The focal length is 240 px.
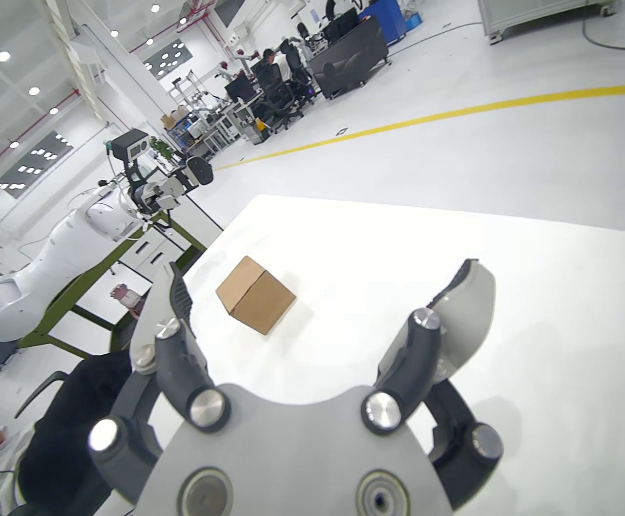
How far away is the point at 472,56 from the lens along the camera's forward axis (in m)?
1.987

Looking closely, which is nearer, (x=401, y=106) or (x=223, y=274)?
(x=223, y=274)

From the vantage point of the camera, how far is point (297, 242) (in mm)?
488

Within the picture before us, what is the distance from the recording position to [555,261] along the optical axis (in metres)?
0.210

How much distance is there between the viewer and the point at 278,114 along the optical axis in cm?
353.2

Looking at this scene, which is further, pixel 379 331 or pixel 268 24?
pixel 268 24

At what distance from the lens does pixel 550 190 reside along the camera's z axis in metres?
0.858

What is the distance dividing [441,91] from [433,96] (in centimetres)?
8.1

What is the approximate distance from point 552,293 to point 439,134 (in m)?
1.703

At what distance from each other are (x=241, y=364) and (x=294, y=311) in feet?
0.387

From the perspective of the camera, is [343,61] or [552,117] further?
[343,61]

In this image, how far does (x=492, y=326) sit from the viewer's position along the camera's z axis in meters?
0.210

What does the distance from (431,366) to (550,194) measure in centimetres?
124.2

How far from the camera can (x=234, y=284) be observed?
37.2cm

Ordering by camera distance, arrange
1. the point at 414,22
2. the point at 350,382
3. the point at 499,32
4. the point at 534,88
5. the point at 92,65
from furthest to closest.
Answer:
1. the point at 92,65
2. the point at 414,22
3. the point at 499,32
4. the point at 534,88
5. the point at 350,382

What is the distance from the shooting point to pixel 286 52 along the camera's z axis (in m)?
3.048

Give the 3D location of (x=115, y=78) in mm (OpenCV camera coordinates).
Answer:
(-3479, -3029, 3948)

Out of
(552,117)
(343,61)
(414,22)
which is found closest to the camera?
(552,117)

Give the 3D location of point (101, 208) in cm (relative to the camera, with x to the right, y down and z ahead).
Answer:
(-42.0, -7.4, 45.6)

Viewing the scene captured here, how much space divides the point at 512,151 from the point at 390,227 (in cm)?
123.9

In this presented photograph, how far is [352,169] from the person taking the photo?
1888 mm

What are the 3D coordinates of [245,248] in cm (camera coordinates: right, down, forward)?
(-15.6, 0.9, 59.7)

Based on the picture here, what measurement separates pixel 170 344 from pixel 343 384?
0.785ft
